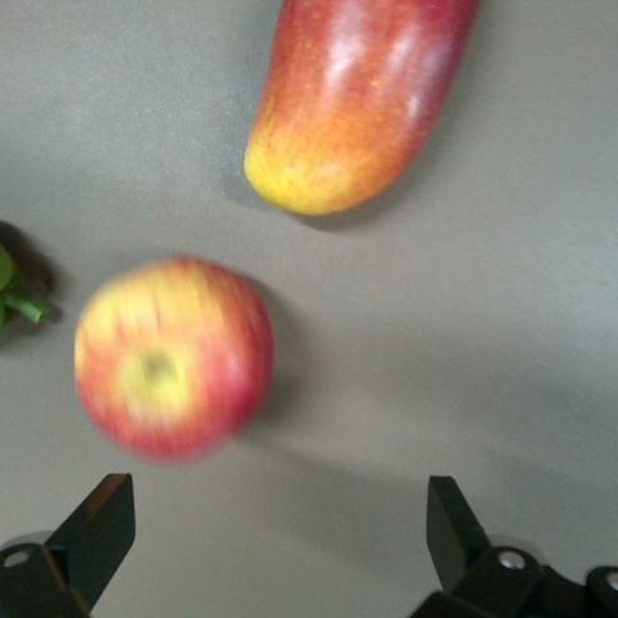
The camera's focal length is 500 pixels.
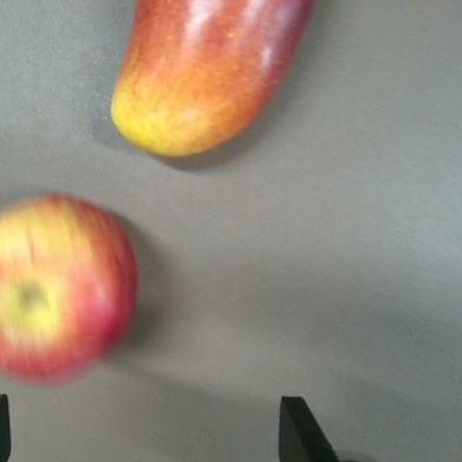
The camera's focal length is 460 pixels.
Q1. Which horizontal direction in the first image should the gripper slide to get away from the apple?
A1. Right.

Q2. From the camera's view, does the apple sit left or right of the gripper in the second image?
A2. Left.

